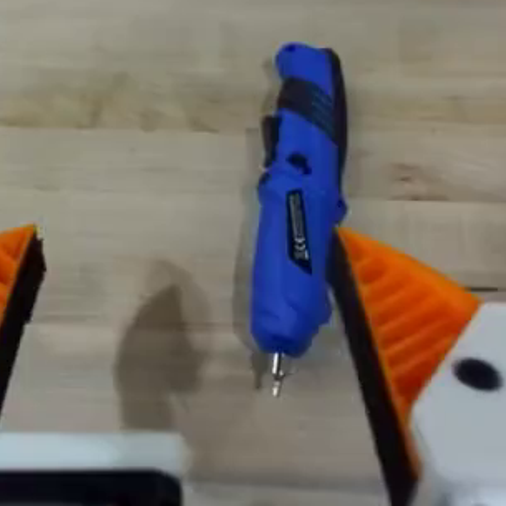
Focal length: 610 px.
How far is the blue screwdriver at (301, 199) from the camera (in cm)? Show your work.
True span ≈ 20.0 cm
Edge pixels: (292, 356), (311, 47)
Span in pixels = sqrt((311 - 292)^2 + (356 - 47)^2) = 310 px
Depth = focal length * true span / span in pixels = 610 * 20.0 / 310 = 39.4 cm
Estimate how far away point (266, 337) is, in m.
0.35
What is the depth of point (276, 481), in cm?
36.2
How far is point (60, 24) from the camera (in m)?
0.46
